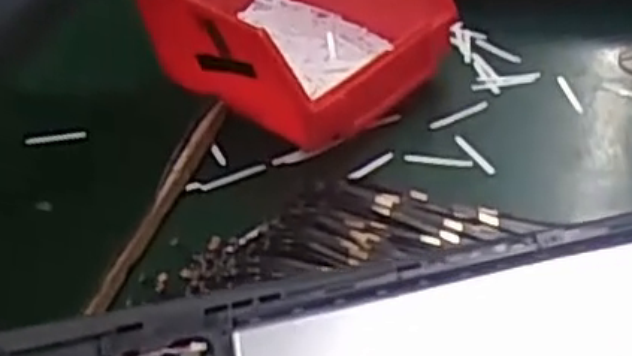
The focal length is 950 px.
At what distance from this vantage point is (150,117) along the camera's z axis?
0.49 meters

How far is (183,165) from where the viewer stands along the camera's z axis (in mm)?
451

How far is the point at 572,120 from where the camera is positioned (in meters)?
0.45

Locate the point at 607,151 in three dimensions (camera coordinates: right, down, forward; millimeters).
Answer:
(131, -12, 424)

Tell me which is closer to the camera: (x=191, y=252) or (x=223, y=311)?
(x=223, y=311)

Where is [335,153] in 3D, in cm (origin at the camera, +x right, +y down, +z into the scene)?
(0.9, -1.2, 44.7)

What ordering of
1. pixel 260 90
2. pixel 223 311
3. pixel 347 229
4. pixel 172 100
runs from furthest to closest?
pixel 172 100 → pixel 260 90 → pixel 347 229 → pixel 223 311

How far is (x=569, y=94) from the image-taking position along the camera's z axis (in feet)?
1.52

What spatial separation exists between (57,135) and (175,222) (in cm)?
9.3

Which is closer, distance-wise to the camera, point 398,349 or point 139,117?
point 398,349

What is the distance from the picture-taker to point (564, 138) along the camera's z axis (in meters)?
0.44

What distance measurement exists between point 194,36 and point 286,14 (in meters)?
0.08

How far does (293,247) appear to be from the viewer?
0.40 metres

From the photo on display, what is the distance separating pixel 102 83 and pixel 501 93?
21.9 cm

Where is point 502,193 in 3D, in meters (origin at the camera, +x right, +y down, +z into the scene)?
(0.082, 0.007, 0.414)

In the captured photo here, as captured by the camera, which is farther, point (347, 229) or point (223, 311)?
point (347, 229)

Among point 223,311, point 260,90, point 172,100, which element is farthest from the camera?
point 172,100

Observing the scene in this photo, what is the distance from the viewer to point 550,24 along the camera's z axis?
50.7 cm

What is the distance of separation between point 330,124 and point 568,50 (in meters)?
0.15

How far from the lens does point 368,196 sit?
423 millimetres

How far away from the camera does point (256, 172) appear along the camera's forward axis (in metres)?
0.45

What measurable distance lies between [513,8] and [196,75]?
17.5cm

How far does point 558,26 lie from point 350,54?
4.50 inches
